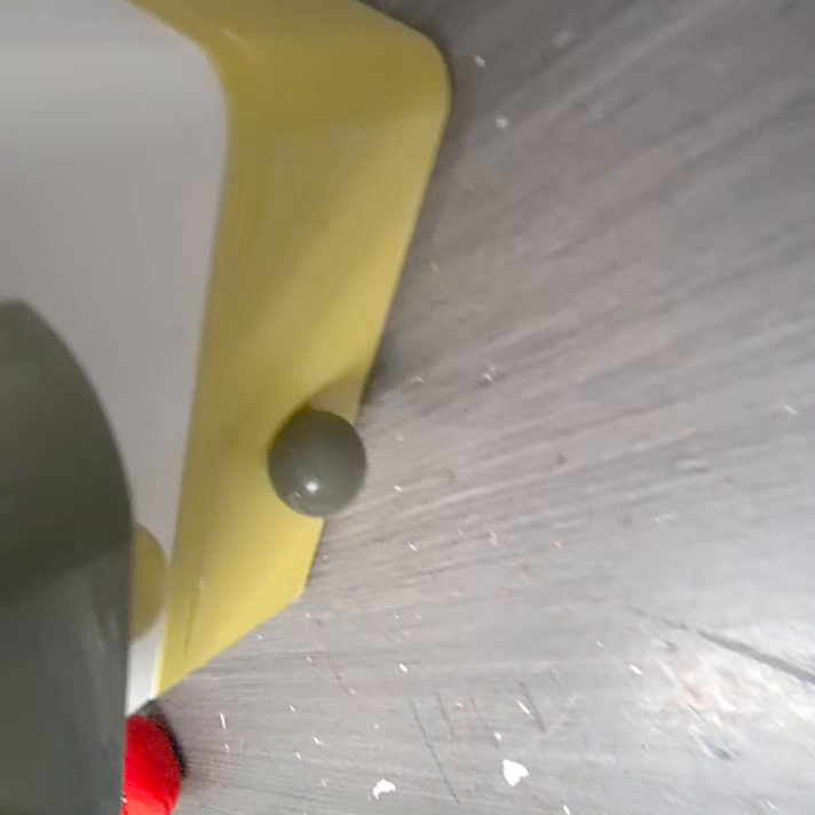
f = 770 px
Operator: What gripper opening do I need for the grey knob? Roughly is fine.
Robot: 3 cm
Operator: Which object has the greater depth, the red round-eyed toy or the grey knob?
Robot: the red round-eyed toy
